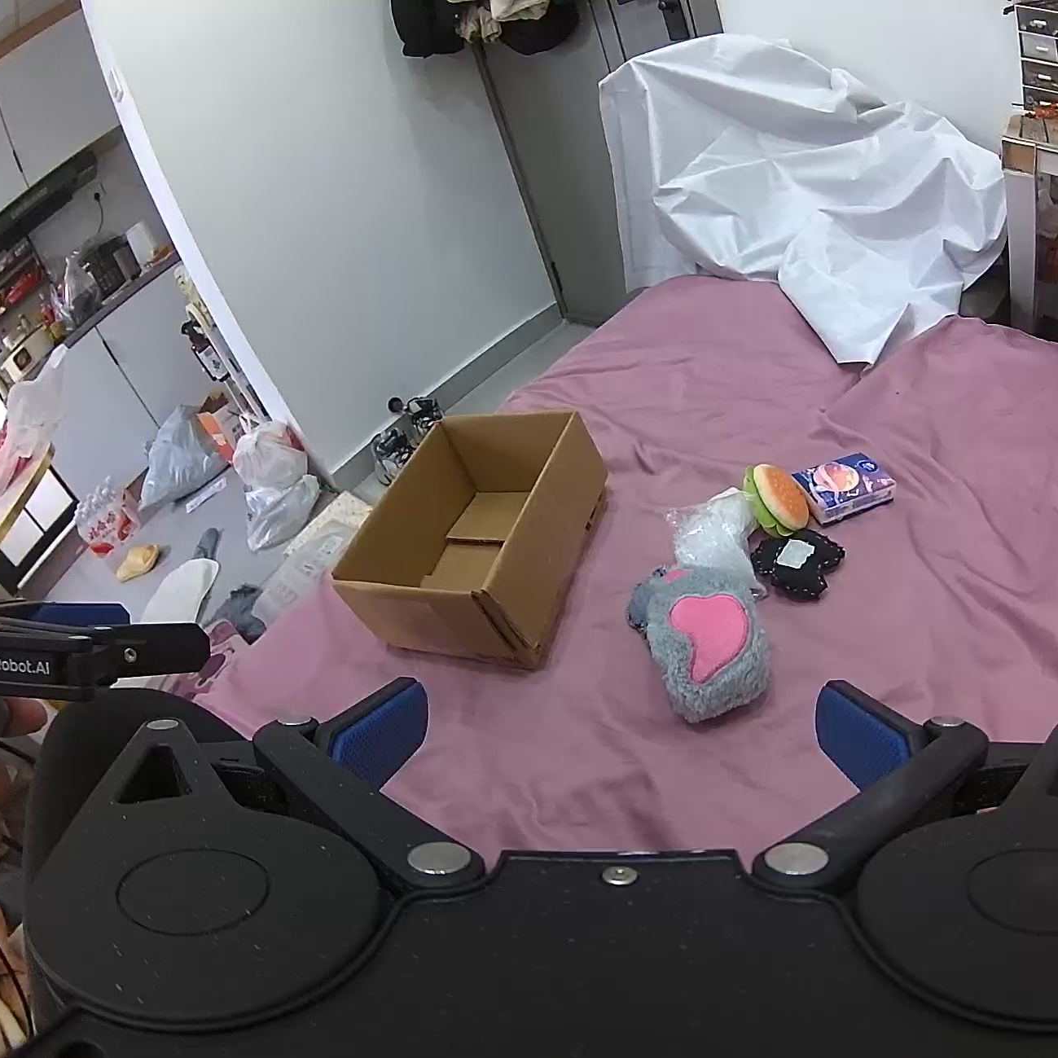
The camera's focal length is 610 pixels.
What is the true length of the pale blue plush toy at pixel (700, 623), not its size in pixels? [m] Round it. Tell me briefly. 0.09 metres.
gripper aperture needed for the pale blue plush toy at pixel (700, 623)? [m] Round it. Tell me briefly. About 0.07 metres, judging by the image.
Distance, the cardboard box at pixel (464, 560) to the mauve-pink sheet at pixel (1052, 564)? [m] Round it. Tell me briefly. Close to 0.50 metres.
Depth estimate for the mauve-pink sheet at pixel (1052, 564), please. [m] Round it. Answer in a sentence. I'd estimate 0.37 metres.
